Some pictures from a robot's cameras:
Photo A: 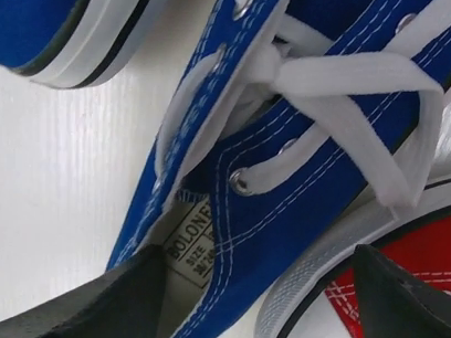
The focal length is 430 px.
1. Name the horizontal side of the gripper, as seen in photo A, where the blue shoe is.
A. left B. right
B.
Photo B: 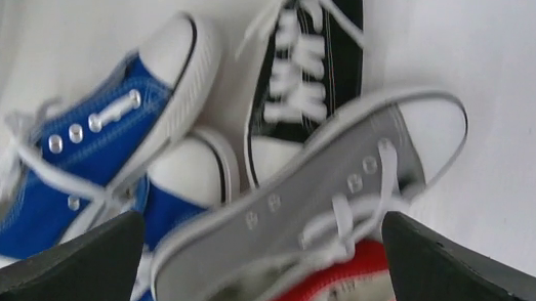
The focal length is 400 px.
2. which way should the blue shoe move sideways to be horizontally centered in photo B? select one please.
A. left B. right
B.
